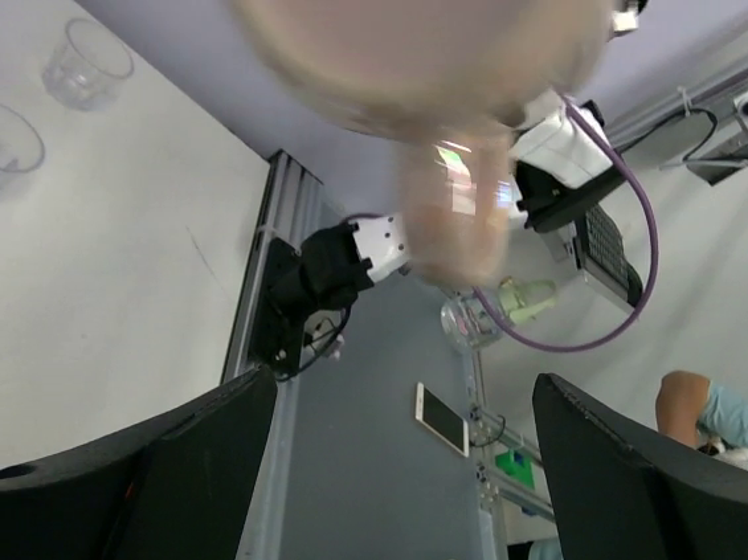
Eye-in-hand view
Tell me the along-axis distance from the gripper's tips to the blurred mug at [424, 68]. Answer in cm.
1.5cm

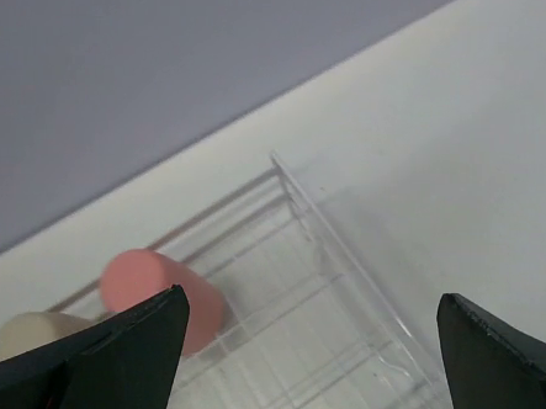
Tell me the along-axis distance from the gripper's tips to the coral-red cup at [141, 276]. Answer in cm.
13.0cm

